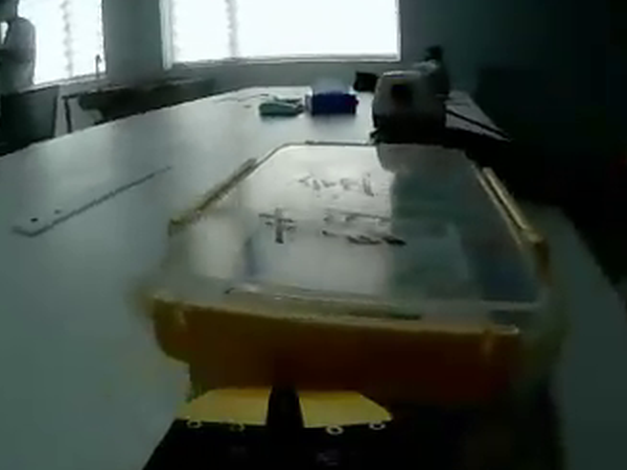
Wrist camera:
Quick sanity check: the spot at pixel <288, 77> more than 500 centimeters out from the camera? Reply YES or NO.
NO.
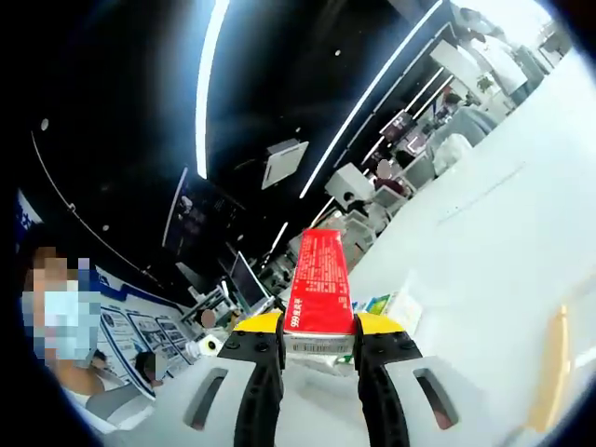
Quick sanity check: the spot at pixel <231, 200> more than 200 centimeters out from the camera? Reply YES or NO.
NO.
